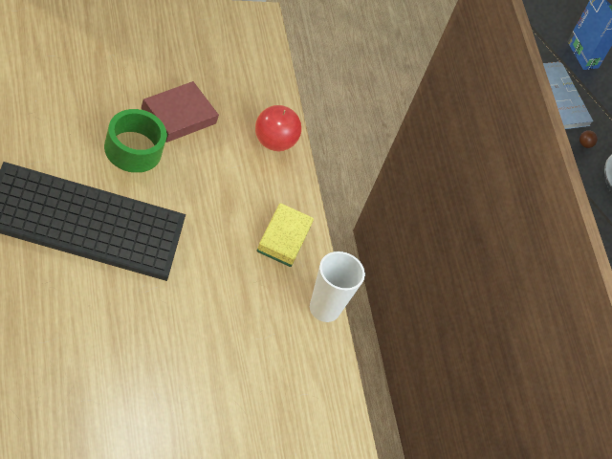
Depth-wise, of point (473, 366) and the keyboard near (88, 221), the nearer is the keyboard near (88, 221).
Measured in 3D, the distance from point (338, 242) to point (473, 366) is 0.71 metres.
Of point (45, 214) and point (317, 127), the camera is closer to point (45, 214).
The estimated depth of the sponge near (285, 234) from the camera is 2.56 metres.
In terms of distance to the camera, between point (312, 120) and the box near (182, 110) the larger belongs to point (312, 120).
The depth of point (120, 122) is 2.60 metres.
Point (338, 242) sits 3.55 metres from the camera.
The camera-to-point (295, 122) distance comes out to 2.65 metres.
